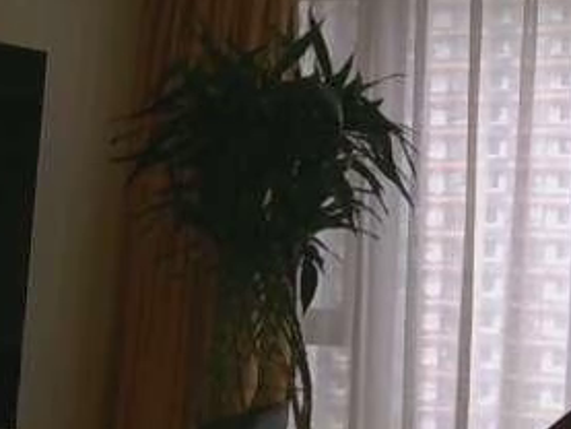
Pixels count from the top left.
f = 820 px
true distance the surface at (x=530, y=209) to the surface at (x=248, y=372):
1.05 m
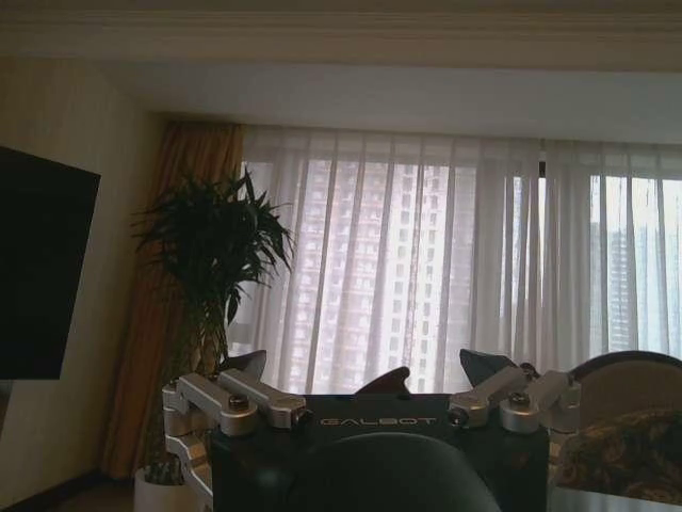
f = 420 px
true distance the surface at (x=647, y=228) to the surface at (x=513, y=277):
0.87 m
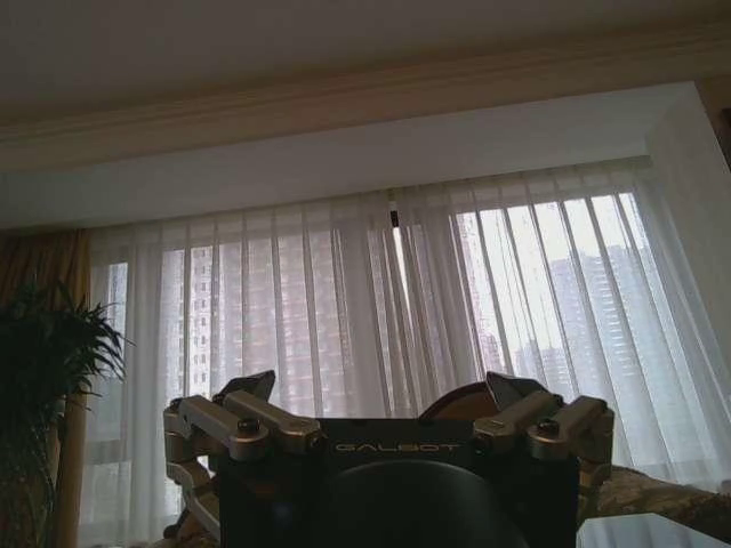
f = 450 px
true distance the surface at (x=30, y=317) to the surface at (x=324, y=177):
1.52 m
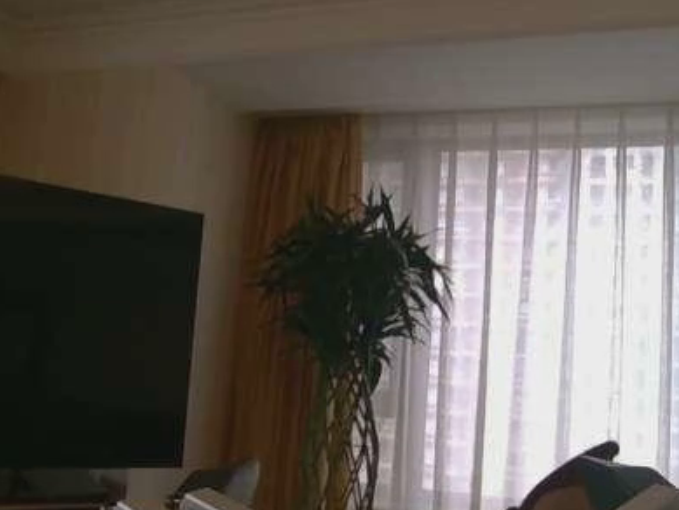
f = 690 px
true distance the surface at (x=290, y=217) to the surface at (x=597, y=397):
1.60 m
